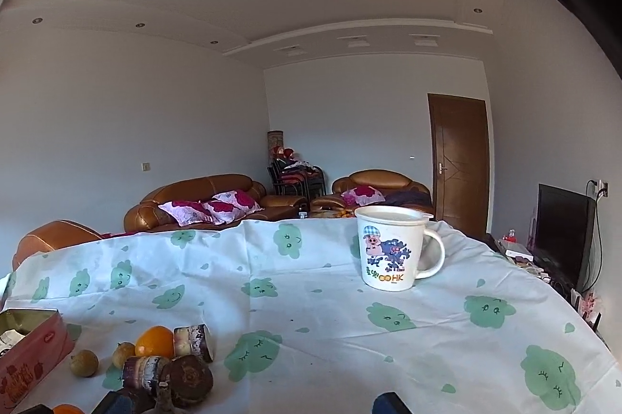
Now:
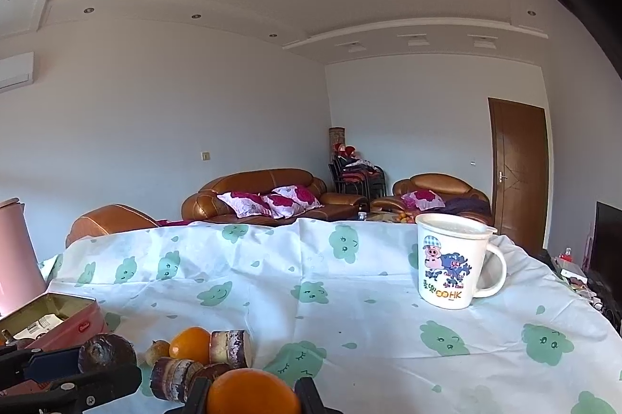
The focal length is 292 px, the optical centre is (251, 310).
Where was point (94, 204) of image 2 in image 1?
[40, 222]
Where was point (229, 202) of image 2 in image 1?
[170, 211]
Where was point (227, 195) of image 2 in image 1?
[168, 204]
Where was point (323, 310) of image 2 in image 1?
[274, 302]
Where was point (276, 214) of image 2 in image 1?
[217, 220]
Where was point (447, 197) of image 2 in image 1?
[387, 192]
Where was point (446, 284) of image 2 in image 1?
[388, 268]
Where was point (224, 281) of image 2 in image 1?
[177, 285]
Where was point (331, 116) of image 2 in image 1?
[270, 120]
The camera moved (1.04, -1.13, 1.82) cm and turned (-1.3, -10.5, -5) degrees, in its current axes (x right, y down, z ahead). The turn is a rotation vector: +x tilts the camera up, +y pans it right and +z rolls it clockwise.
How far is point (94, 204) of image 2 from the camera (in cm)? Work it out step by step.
Match in image 1: (40, 222)
Lens distortion: too large to triangulate
Estimated depth ~ 216.8 cm
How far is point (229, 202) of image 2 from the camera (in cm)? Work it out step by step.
Match in image 1: (170, 211)
Lens distortion: too large to triangulate
Estimated depth ~ 255.8 cm
